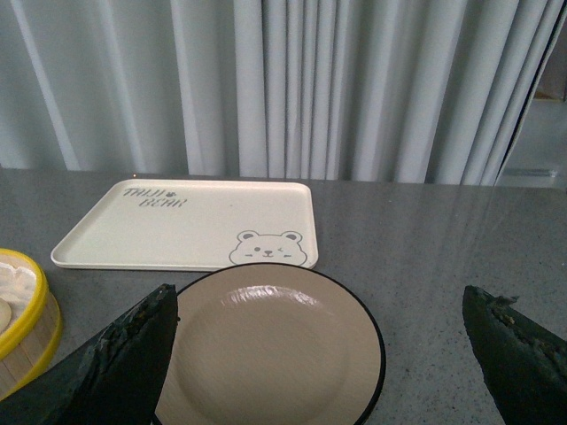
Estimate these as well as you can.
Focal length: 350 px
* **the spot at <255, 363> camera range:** 342 mm
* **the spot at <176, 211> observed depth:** 620 mm
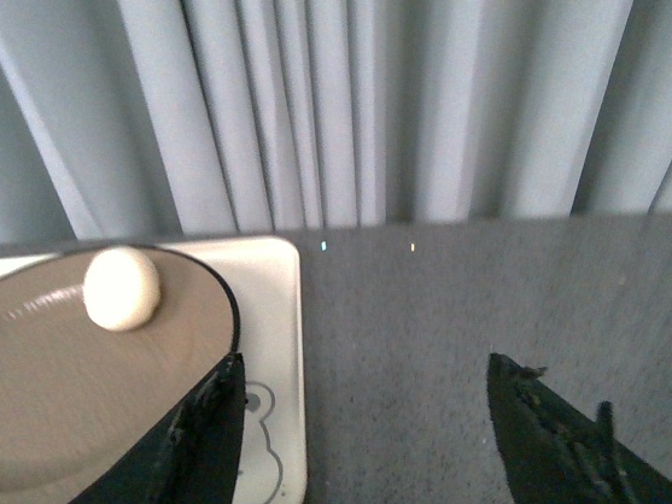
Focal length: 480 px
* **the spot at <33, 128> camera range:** 405 mm
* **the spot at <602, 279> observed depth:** 405 mm
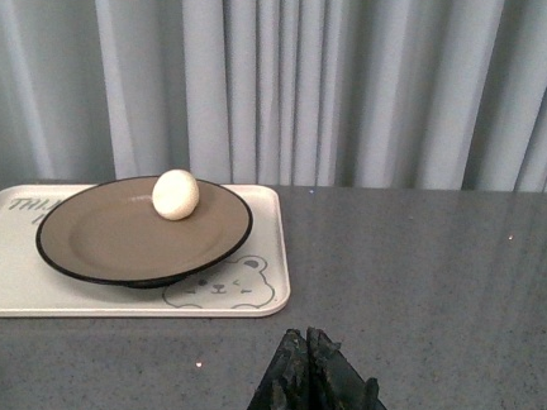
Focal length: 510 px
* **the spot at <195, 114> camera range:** 680 mm
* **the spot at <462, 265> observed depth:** 567 mm
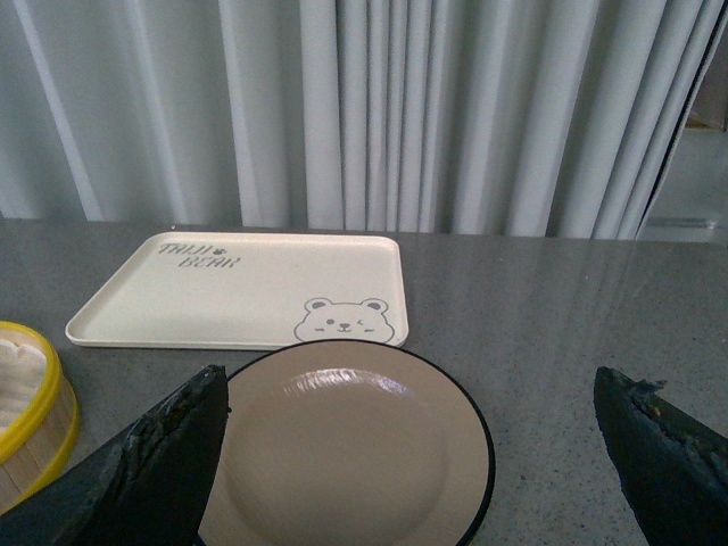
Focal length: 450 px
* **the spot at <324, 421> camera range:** 379 mm
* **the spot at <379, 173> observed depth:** 683 mm
